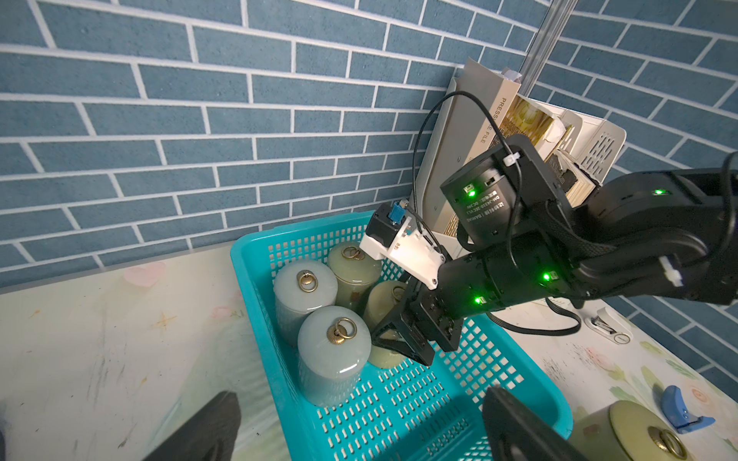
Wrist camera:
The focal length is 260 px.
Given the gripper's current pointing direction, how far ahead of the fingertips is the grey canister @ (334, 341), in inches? ~5.4 in
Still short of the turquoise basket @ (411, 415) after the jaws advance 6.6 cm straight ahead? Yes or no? Yes
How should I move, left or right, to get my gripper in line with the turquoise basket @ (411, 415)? Right
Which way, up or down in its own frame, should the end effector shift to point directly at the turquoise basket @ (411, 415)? Down
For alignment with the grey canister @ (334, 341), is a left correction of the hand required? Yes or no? Yes
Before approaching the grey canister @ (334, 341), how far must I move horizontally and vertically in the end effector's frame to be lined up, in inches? Left: 1.1 in and down: 4.6 in
